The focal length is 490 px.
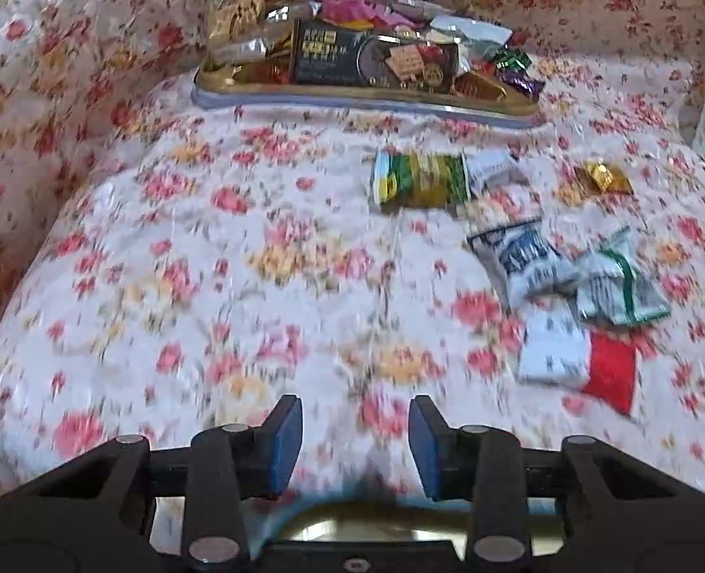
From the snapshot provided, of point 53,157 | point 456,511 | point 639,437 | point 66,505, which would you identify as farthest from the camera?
point 53,157

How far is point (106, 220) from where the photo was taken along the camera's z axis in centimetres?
30.0

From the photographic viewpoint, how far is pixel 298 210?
1.048 ft

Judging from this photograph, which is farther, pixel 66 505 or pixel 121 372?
pixel 121 372

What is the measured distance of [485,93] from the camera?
1.278ft

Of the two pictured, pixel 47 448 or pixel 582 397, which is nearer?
pixel 47 448

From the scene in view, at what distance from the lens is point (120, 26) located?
0.331m

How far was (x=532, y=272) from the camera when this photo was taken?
26.6 centimetres

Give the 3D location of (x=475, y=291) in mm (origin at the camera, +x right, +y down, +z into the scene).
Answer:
(74, 3, 284)

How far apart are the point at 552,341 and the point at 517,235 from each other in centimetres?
6.7

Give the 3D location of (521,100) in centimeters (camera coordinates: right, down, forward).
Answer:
(14.5, -16.0, 37.7)

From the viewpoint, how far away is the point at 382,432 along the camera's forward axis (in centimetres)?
22.0

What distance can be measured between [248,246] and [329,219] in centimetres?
5.7

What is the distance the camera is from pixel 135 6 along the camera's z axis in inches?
13.28

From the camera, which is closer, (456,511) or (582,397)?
(456,511)

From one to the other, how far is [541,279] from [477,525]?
226 millimetres

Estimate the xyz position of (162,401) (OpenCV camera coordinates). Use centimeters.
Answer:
(-9.6, 5.8, 22.7)

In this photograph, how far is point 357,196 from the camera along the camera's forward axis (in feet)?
1.092

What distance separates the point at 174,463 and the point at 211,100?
36.4 cm

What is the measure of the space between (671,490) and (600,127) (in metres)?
0.438

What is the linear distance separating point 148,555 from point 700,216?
1.545 ft

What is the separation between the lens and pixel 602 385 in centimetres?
23.7

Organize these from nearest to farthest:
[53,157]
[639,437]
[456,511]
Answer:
1. [456,511]
2. [639,437]
3. [53,157]
